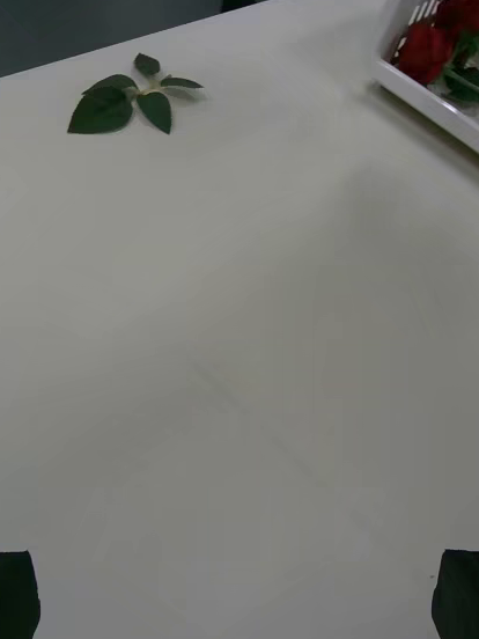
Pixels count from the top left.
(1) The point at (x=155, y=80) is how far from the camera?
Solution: The point at (x=155, y=80) sits about 51.2 cm away.
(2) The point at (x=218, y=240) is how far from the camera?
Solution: The point at (x=218, y=240) sits about 40.9 cm away.
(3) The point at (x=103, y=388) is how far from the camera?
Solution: The point at (x=103, y=388) sits about 31.0 cm away.
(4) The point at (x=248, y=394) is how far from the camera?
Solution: The point at (x=248, y=394) sits about 33.4 cm away.
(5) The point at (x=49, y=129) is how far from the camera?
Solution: The point at (x=49, y=129) sits about 43.1 cm away.
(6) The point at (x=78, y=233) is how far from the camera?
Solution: The point at (x=78, y=233) sits about 37.5 cm away.
